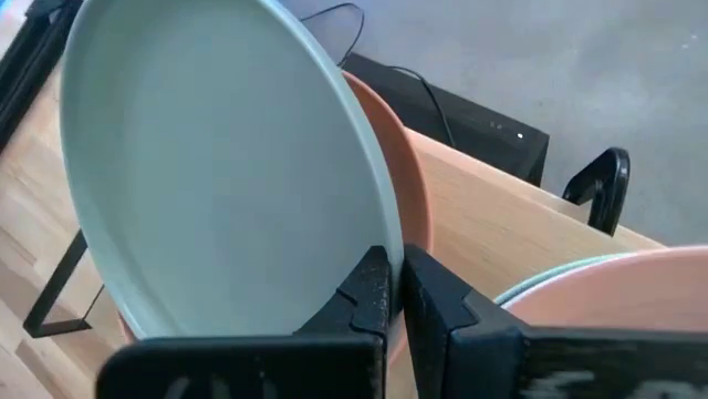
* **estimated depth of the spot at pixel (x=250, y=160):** 5.2 inches
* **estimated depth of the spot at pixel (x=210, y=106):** 5.3 inches
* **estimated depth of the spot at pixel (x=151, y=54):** 5.5 inches
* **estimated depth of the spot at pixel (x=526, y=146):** 27.1 inches
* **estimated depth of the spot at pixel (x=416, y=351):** 3.3 inches
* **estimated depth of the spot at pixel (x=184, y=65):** 5.3 inches
